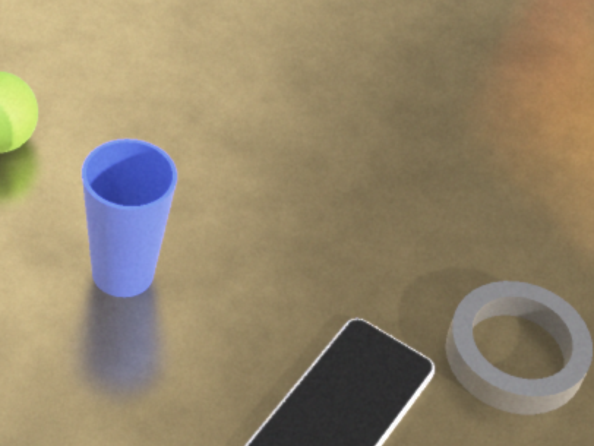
nearer item, the point at 274,116 vs the phone @ 338,414: The phone @ 338,414.
the point at 294,287 range from camera: 1123 millimeters.
camera-to-cup @ 126,228 distance: 1021 millimeters.
the point at 543,389 range from camera: 1061 millimeters.
point-to-point distance the point at 543,389–the point at 467,332: 70 millimeters.
the point at 126,284 observed depth: 1080 millimeters.
depth of the point at 482,300: 1108 millimeters.
measured depth of the point at 386,433: 1038 millimeters.
